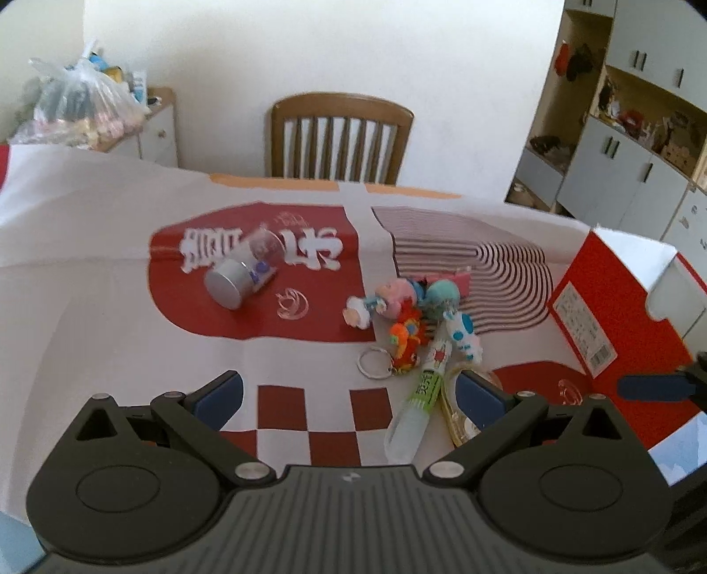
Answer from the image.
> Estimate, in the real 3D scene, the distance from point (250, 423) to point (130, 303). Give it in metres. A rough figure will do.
~0.16m
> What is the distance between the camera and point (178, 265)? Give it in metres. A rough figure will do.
~0.29m
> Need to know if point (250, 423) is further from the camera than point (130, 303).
no
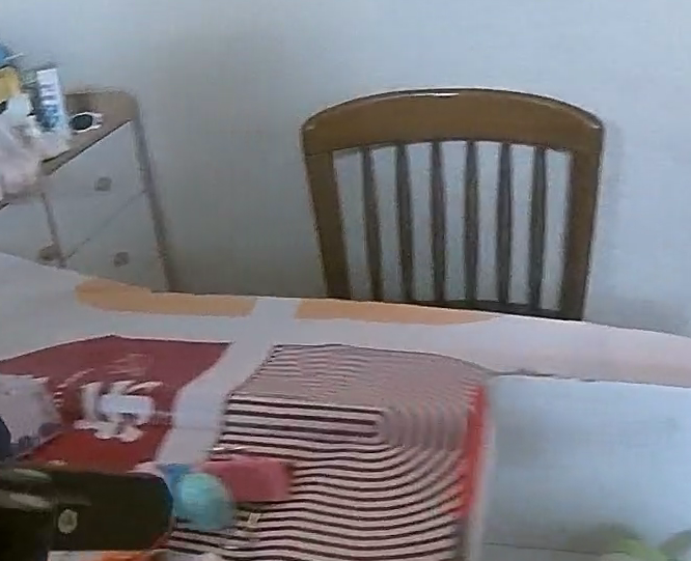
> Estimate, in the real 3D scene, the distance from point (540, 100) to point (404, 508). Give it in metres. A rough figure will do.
~0.83m
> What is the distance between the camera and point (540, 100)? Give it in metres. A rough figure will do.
~1.10m
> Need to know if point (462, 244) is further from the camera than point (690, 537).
yes
